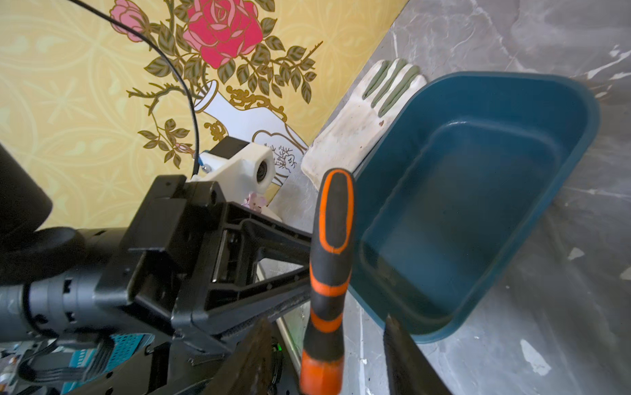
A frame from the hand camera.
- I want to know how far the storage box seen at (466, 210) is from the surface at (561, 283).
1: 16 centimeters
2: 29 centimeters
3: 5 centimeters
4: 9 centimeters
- 4
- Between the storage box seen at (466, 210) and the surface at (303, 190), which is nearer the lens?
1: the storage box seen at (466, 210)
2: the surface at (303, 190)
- 1
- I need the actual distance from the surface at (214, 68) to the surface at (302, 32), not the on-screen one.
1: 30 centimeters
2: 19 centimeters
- 2
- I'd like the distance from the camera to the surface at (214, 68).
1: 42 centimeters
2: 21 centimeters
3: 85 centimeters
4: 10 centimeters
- 1
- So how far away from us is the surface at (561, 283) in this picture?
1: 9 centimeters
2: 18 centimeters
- 2
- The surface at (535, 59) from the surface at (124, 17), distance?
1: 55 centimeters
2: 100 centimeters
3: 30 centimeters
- 1
